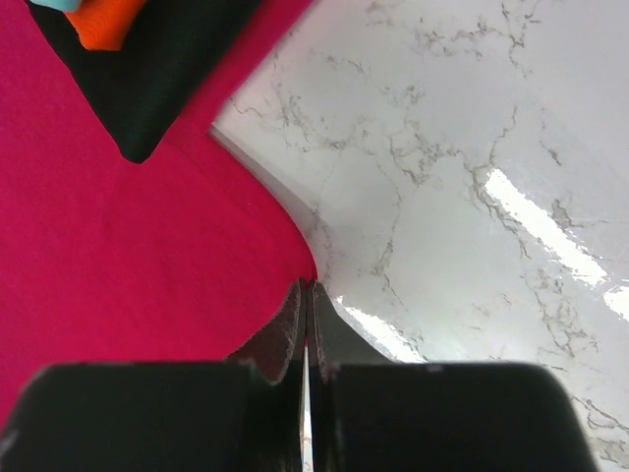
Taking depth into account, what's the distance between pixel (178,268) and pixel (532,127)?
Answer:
Roughly 16.2 centimetres
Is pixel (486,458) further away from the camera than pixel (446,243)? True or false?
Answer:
False
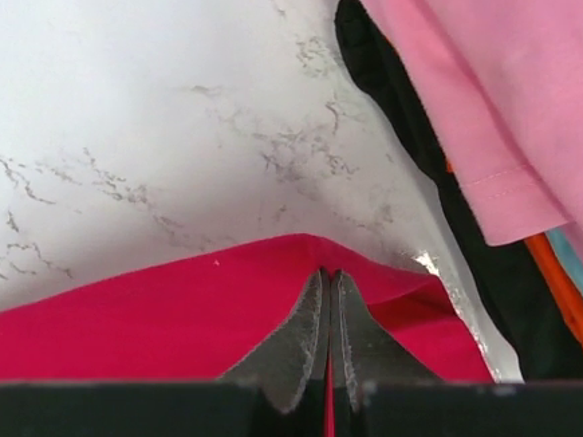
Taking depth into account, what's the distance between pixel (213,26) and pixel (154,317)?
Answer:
Roughly 12.9 centimetres
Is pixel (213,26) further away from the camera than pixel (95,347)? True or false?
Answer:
True
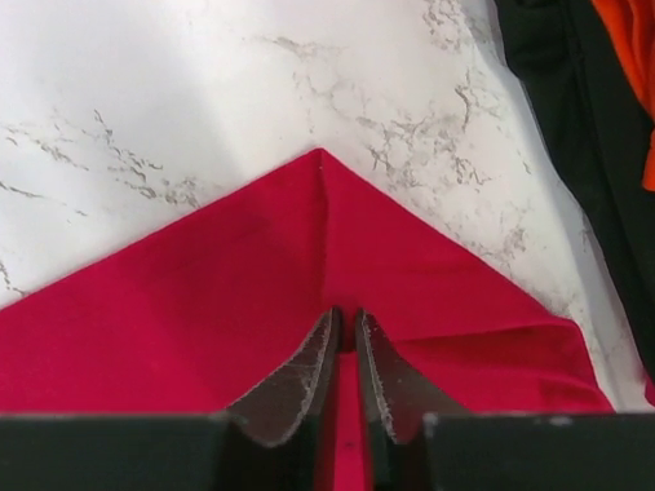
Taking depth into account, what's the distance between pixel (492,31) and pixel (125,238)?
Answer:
Roughly 13.5 centimetres
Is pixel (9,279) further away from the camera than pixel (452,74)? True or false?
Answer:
False
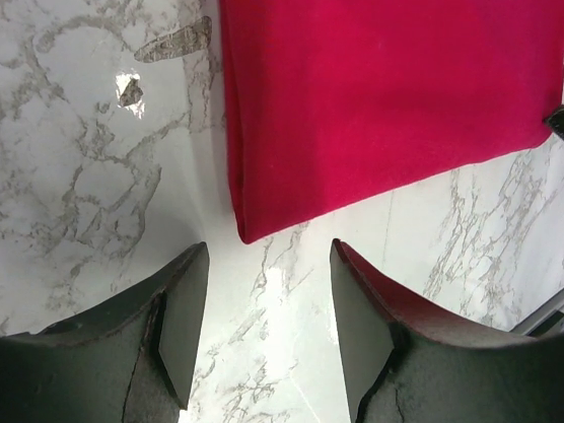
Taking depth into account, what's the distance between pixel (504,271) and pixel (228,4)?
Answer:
Roughly 34.3 centimetres
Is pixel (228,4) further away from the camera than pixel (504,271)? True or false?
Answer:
False
